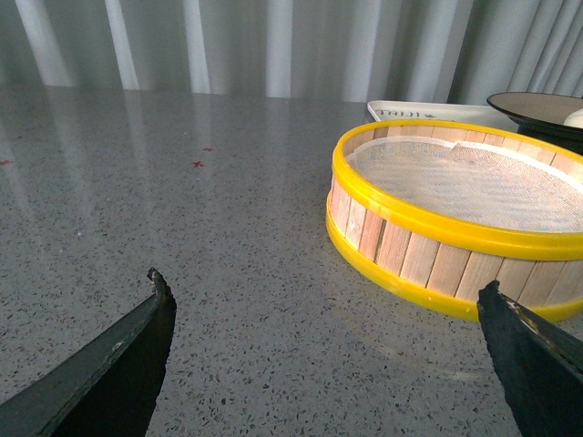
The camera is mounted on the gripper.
Tell me if the spot at pixel <448, 275> is farther away than the spot at pixel <379, 87>.
No.

Checking: how far is the spot at pixel <478, 177> from my camera right now, in cm? Digits only.
35.4

depth from camera for the spot at pixel <292, 349>
Give it in cm. Digits only.
20.7

I need to know which is nearer the camera, the spot at pixel <76, 231> or the spot at pixel <522, 252>.
spot at pixel <522, 252>

How far from the spot at pixel <292, 349> is the spot at pixel <522, 252>, in cm? Digits only.
14.0

How far is the spot at pixel <552, 267> located from the spot at pixel <76, 231>, in cm? Digits only.
33.7

Let me know the depth of the spot at pixel <552, 267>. Give it in cm. Digits only.
20.7

